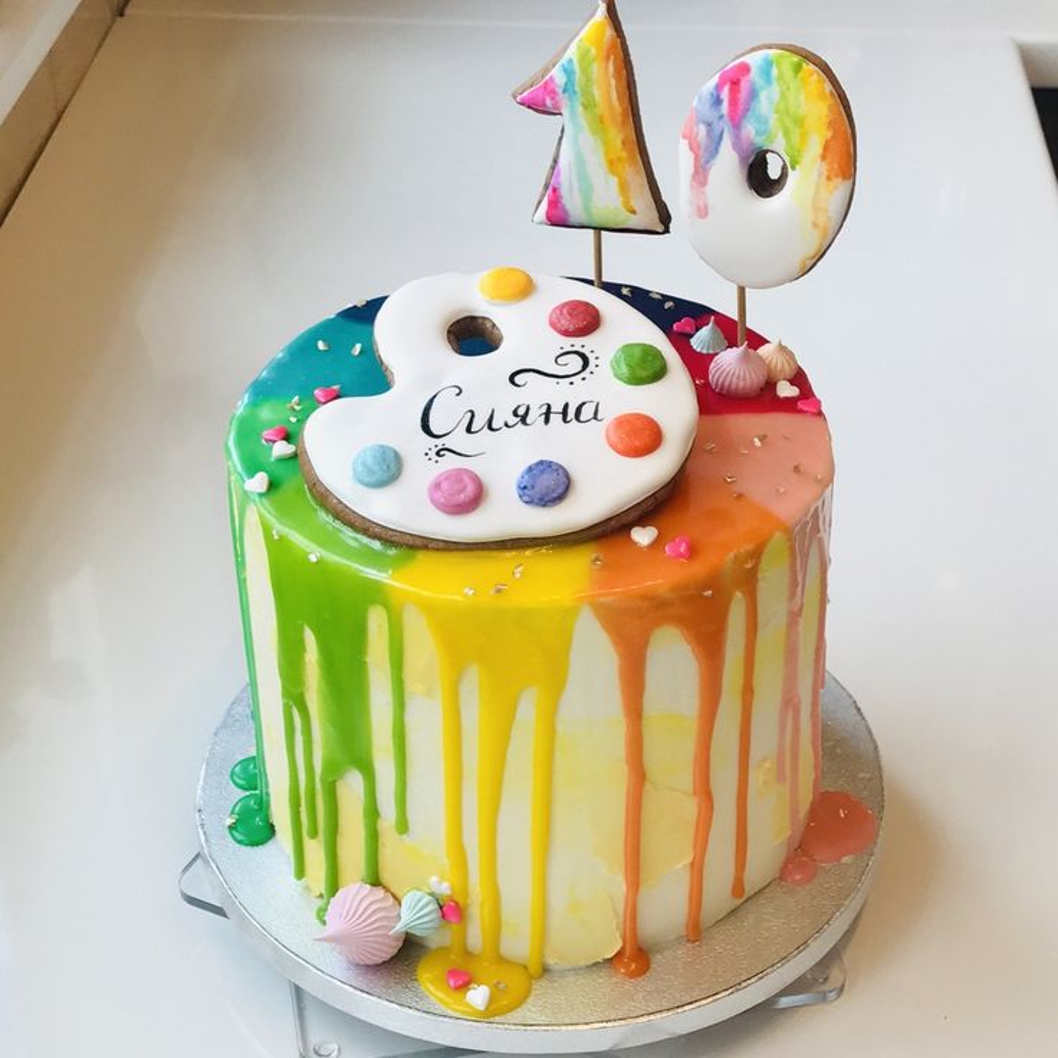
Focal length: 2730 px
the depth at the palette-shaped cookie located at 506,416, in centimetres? About 78.8 centimetres.
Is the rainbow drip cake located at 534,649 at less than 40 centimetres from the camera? No
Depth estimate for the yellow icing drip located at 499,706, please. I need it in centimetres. Depth: 77.1 centimetres.
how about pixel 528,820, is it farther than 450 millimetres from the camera Yes
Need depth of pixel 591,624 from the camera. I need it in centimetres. Its depth is about 75.5 centimetres.
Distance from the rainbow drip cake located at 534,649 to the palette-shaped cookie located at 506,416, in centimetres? Looks like 7.3 centimetres.
